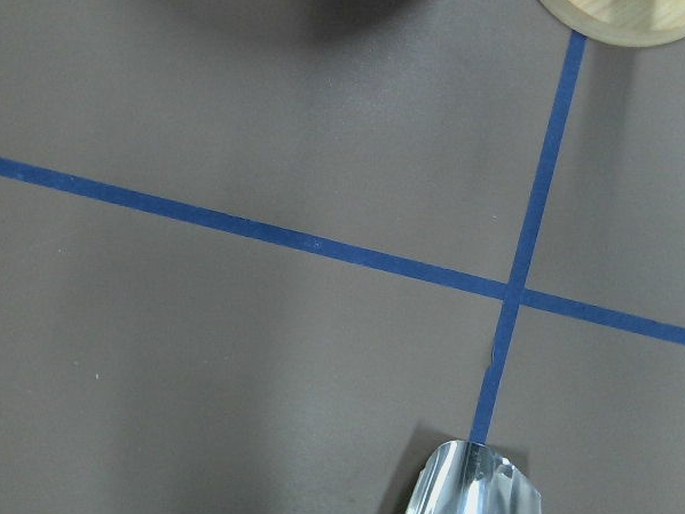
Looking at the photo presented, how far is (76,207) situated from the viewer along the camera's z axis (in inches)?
11.62

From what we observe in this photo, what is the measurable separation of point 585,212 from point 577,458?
0.145 meters

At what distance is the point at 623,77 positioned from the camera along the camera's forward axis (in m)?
0.312

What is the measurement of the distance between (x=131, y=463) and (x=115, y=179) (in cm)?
16.0

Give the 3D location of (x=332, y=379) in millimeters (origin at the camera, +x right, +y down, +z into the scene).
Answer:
(-6, 70, 304)

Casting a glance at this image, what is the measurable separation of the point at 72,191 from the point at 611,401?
0.332 m

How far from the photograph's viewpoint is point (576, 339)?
1.022ft

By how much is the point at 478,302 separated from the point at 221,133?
176 mm

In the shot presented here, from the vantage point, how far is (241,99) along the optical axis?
0.982 feet

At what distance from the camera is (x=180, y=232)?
298 mm

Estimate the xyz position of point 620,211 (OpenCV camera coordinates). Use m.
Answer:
(0.164, -0.027, 0.312)

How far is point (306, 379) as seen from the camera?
0.303 m

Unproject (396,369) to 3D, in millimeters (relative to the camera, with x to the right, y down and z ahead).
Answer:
(31, 65, 306)

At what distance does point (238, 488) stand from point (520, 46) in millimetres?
302

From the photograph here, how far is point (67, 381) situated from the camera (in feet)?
0.971

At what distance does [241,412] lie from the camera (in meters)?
0.301

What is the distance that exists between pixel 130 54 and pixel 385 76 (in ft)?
0.473

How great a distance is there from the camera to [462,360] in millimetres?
308
